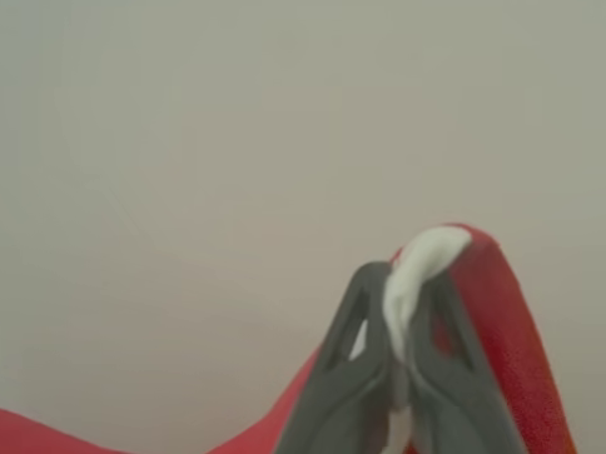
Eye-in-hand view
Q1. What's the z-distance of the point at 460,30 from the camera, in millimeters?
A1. 254 millimetres or so.

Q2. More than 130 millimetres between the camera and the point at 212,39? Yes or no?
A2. yes

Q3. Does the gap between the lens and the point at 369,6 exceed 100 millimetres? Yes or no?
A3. yes

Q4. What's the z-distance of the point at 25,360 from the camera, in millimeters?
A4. Close to 351 millimetres.

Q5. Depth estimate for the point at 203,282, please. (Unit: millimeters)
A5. The depth is 311 millimetres.

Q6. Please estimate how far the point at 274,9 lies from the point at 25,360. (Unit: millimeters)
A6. ~225 millimetres

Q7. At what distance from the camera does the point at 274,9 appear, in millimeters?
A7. I'd estimate 292 millimetres.

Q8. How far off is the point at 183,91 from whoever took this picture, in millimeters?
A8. 320 millimetres.

